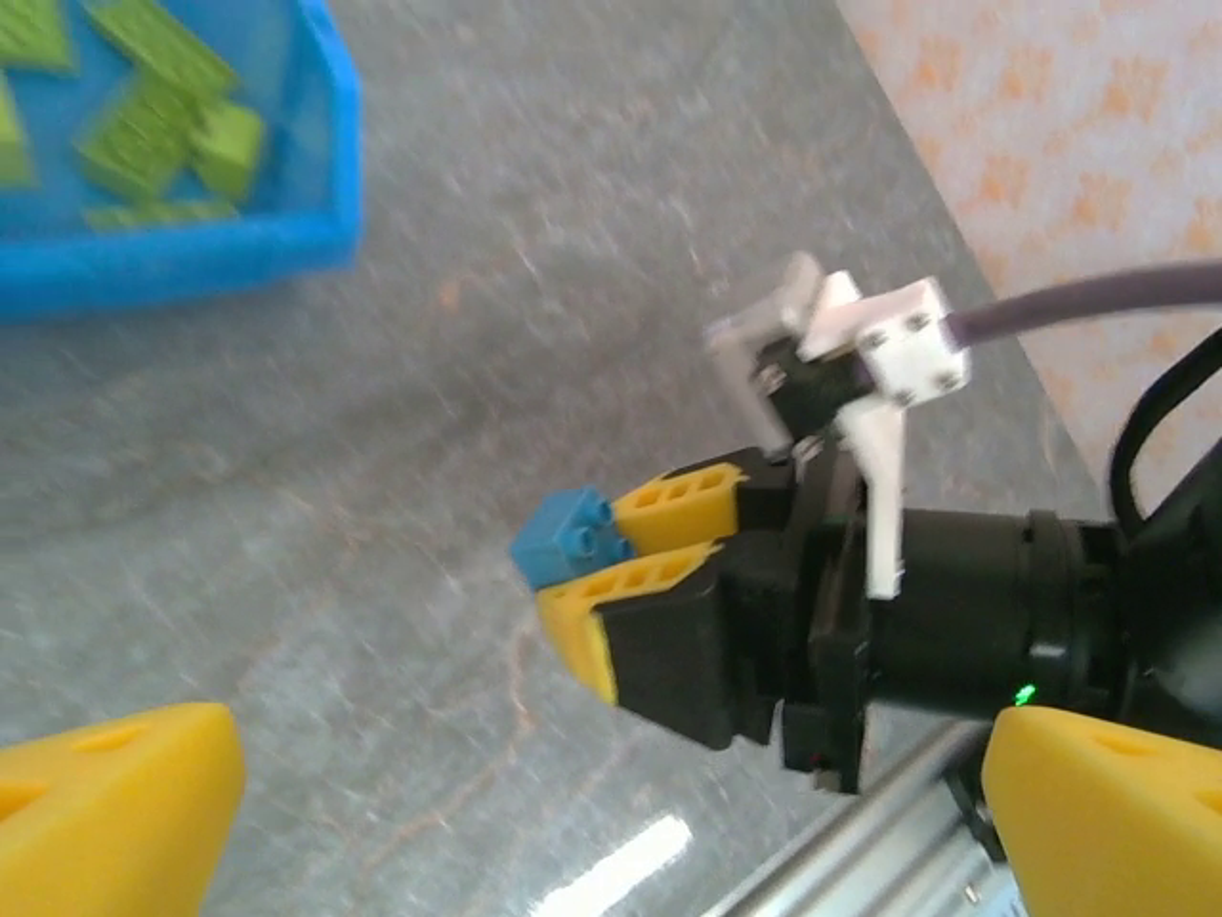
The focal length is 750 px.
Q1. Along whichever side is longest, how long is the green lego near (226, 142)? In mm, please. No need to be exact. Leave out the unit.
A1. 43

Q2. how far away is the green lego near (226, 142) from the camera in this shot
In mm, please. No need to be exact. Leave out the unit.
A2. 359

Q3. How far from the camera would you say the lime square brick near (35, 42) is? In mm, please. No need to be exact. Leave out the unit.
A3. 351

